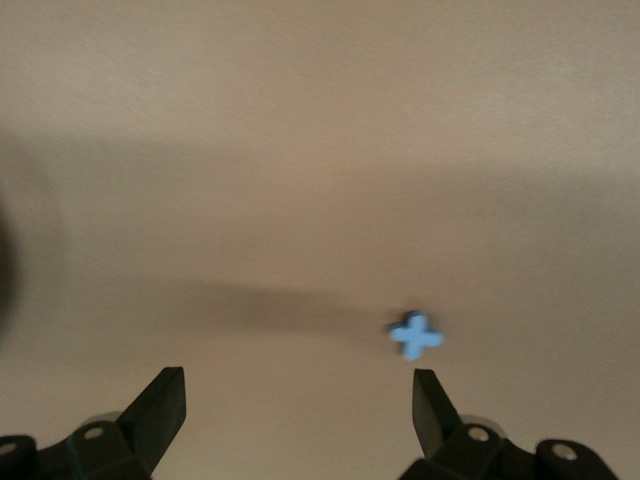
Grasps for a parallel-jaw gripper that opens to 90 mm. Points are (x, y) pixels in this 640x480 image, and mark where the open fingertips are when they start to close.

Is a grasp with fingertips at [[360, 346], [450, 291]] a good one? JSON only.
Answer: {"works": true}

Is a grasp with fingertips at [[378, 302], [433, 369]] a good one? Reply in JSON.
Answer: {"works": true}

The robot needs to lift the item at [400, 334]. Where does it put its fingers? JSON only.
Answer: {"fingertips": [[382, 352], [444, 310]]}

